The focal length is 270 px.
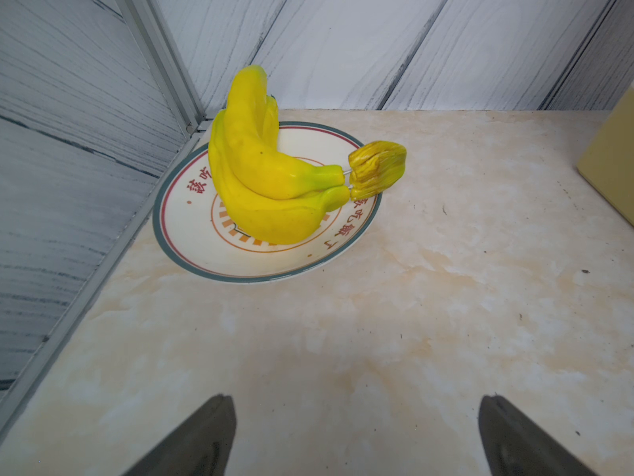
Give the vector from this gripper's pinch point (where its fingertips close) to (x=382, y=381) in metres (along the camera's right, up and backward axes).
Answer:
(0.030, -0.028, -0.064)

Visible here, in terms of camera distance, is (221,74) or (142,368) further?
(221,74)

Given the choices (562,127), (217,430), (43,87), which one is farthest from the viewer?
(562,127)

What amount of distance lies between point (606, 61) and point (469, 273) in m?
0.35

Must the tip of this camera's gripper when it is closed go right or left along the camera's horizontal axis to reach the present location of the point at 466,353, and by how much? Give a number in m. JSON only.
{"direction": "right", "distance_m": 0.086}

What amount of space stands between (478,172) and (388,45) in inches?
7.33

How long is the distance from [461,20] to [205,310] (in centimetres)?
38.9

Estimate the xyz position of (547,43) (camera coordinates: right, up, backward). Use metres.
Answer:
(0.278, 0.220, -0.300)

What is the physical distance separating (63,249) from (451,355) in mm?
346

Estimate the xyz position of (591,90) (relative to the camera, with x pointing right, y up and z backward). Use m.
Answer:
(0.365, 0.184, -0.321)

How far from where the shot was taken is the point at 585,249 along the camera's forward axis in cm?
19.5

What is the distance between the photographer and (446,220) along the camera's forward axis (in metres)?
0.23

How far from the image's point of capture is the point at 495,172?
26.2 cm

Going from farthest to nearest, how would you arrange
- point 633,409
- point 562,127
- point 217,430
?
point 562,127 → point 633,409 → point 217,430

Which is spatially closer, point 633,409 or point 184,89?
point 633,409

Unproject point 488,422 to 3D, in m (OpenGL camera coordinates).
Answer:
(0.058, -0.058, -0.081)

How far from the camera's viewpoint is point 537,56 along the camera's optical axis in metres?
0.31

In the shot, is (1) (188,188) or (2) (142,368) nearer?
(2) (142,368)

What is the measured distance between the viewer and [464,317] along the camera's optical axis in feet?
0.57

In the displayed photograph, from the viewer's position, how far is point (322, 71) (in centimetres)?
35.6

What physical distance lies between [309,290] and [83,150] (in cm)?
27.0

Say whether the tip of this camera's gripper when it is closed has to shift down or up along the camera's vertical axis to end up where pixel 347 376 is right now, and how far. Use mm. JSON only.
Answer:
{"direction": "down", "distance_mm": 26}

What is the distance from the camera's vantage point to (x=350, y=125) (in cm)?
34.8

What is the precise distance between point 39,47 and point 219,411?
0.34 m

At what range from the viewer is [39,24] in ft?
0.87

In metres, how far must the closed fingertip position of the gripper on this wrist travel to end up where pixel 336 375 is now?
0.07

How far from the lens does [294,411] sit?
0.15 metres
